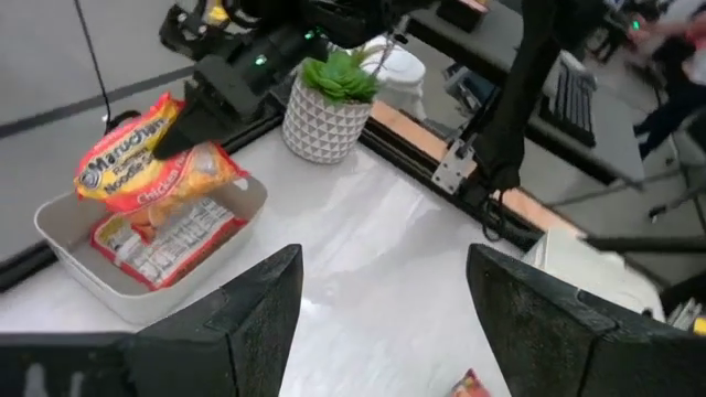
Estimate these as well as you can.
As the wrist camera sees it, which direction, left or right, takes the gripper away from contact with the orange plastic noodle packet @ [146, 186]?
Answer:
right
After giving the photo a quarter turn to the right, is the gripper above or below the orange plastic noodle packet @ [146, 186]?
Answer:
below
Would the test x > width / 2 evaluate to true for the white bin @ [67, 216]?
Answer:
no
